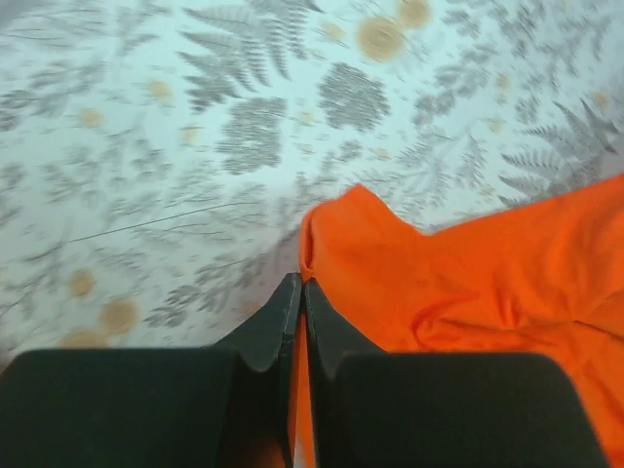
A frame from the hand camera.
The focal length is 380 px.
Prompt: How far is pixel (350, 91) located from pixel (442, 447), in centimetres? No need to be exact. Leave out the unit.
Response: 33

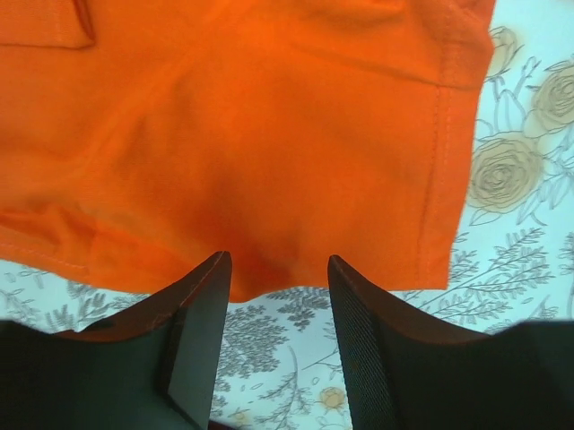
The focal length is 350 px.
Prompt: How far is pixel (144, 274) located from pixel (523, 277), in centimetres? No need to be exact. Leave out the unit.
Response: 21

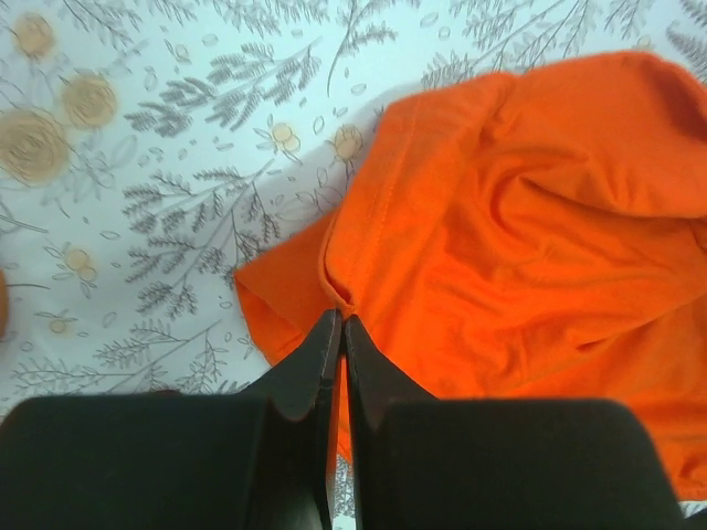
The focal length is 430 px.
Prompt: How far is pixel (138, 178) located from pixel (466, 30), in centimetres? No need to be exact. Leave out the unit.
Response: 21

